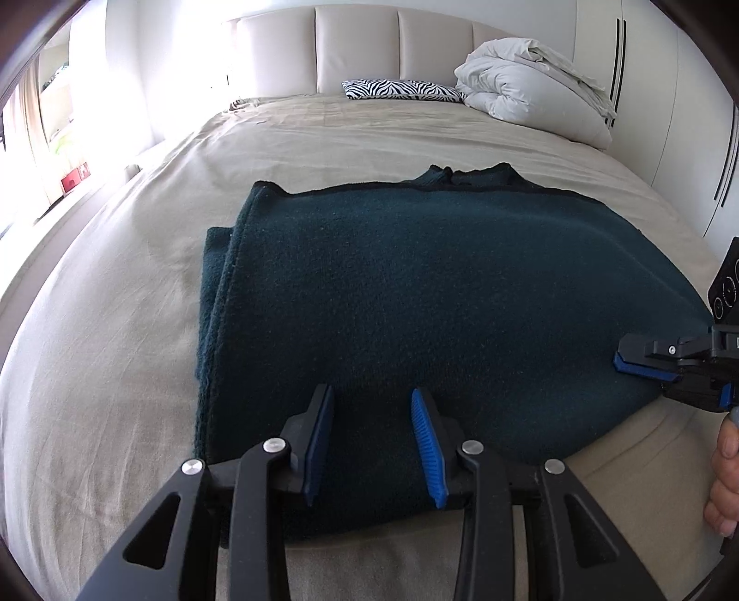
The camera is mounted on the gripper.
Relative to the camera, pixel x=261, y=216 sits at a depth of 200 mm.
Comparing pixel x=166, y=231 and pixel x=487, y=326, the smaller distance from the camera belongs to pixel x=487, y=326.
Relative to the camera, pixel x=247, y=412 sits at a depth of 107 mm.
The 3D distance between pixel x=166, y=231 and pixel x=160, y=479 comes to 245 mm.
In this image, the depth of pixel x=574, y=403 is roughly 115 mm.
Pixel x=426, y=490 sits 95 mm from the camera.
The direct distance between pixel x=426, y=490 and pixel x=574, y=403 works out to 91 mm.
